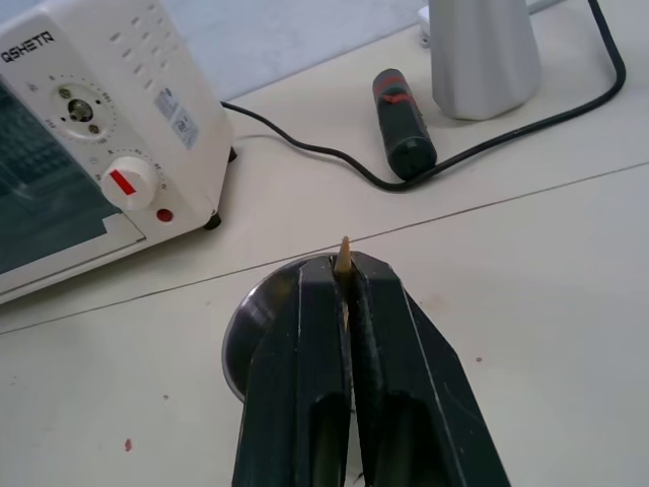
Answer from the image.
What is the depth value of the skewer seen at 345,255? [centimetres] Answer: Relative to the camera, the skewer seen at 345,255 sits at a depth of 9.4 cm.
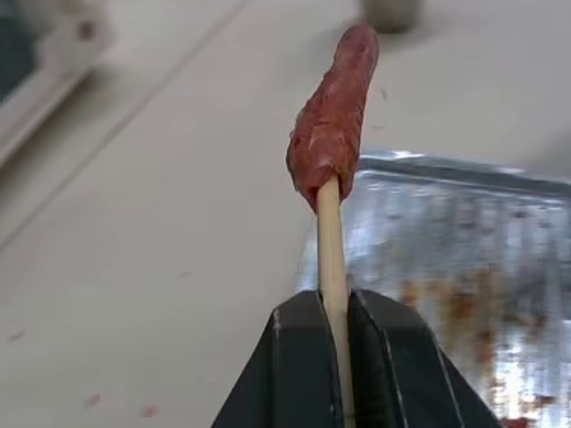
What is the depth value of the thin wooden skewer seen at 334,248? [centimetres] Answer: Relative to the camera, the thin wooden skewer seen at 334,248 sits at a depth of 11.0 cm.
